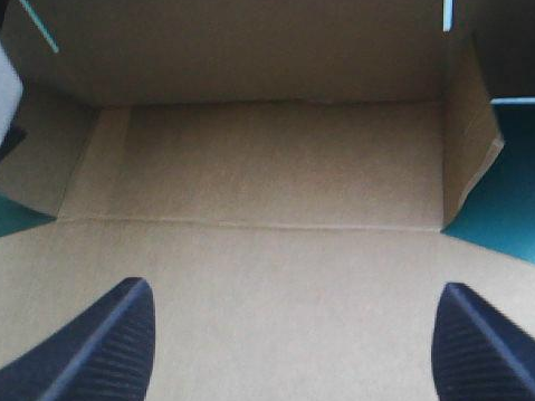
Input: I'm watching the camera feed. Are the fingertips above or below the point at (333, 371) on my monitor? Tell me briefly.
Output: The fingertips appear above the point at (333, 371) in the image.
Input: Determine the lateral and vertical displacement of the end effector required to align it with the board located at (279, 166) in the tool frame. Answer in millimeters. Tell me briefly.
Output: Shift 8 mm left and 62 mm down.
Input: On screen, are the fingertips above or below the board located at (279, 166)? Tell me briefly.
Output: The fingertips appear below the board located at (279, 166) in the image.
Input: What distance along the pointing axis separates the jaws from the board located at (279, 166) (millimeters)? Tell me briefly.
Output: The board located at (279, 166): 268 mm.
